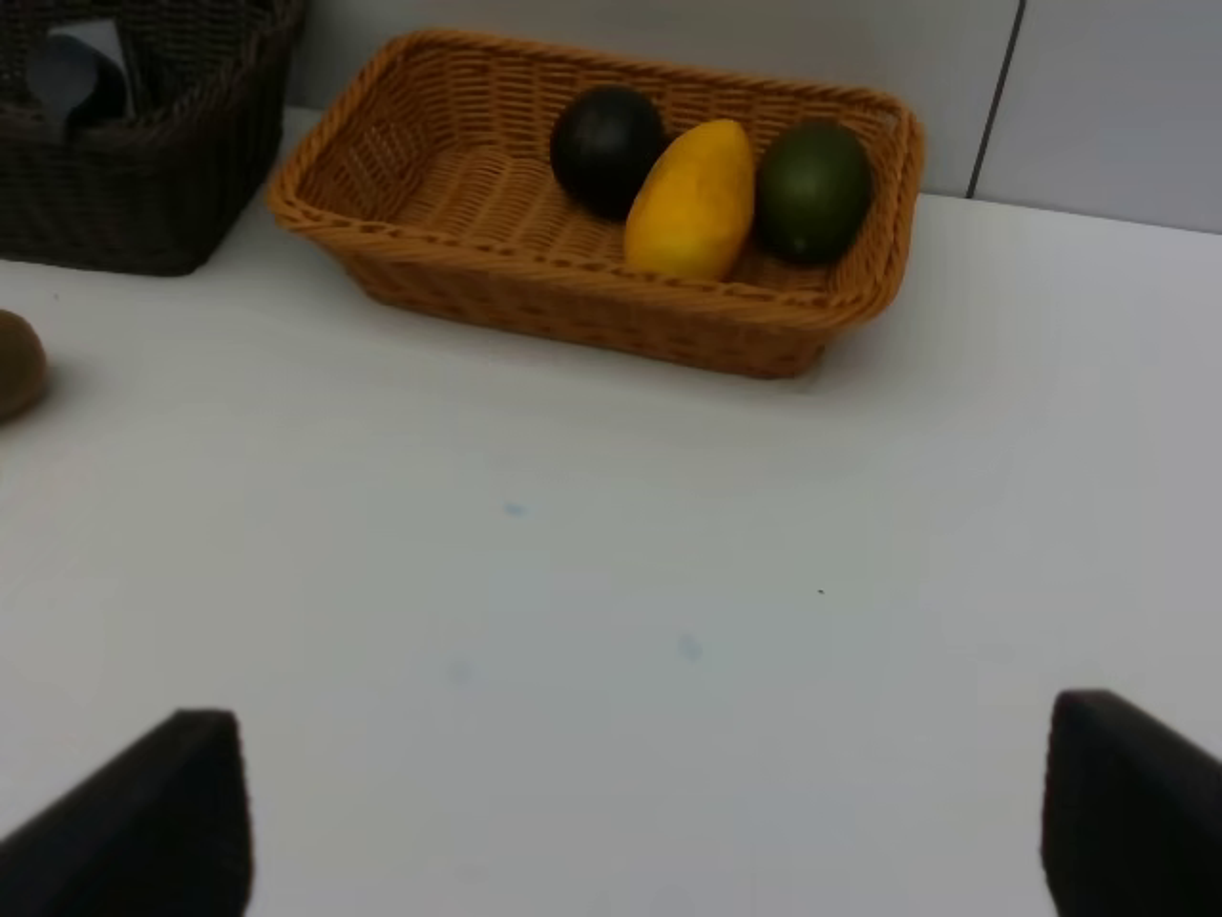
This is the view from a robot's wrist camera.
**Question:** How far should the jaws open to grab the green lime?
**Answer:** 5.7 cm

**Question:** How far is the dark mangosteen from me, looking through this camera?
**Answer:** 59.9 cm

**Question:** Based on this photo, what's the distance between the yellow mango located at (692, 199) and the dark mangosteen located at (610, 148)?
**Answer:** 7.1 cm

